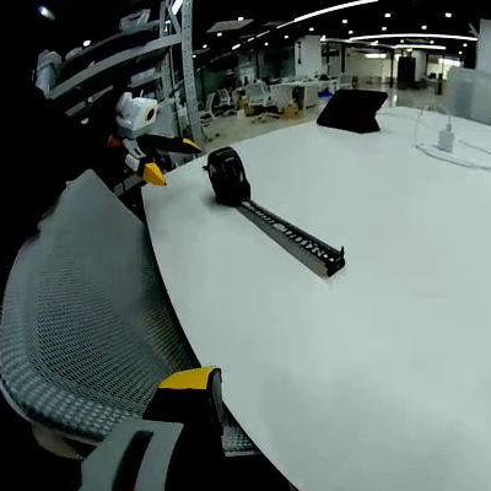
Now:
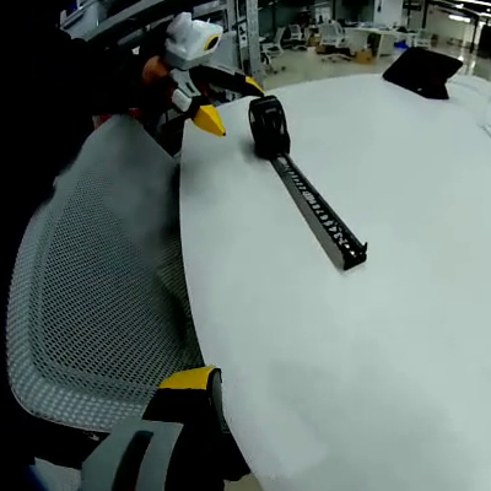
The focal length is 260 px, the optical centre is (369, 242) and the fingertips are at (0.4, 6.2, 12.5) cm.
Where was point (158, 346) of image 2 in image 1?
[150, 370]
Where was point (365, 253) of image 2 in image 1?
[343, 258]
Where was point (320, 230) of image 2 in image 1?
[297, 249]
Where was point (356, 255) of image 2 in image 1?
[335, 261]
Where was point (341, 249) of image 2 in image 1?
[322, 260]
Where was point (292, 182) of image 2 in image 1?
[260, 219]
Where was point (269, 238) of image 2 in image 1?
[251, 267]
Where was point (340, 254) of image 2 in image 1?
[322, 264]
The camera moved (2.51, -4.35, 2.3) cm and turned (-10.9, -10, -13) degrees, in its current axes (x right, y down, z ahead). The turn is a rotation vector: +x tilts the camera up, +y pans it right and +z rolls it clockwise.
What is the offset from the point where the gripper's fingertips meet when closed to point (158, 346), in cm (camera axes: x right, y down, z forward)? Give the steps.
Match in image 1: (150, 370)
Lens distortion: too large to triangulate
Depth ≈ 15.6 cm
Right of the camera ≈ -18.1 cm
Down from the camera ≈ 9.0 cm
From the fingertips = (right, down, depth) − fingertips = (-18.1, 9.0, 15.6) − (0.4, 6.2, 12.5) = (-18.5, 2.8, 3.1) cm
Would the fingertips close on that exact spot? no
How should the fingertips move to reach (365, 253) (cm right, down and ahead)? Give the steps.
Match in image 1: (343, 258)
Lens distortion: small
Corrected for the turn = (343, 258) rotated by (10.9, 10, 13) degrees = (391, 208)
Disparity in y = 208 − 253 = -45 px
Pixels from centre = 208 − 242 = -34 px
Depth = (focal length × move down − pixels from centre × move ahead) / disparity = (260 × (-4.35) − (-34) × 2.3) / (-45) = (-1131 − (-78.2)) / (-45) = -1052.8 / (-45) = 23.4 cm
Right of the camera = (x − centre x) × depth / focal length = (365 − 369) × 23.4 / 260 = -0.4 cm
Down from the camera = (y − centre y) × depth / focal length = (253 − 242) × 23.4 / 260 = 1.0 cm
From the fingertips = (right, down, depth) − fingertips = (-0.4, 1.0, 23.4) − (0.4, 6.2, 12.5) = (-0.8, -5.2, 10.9) cm
Would the fingertips close on that exact spot? no
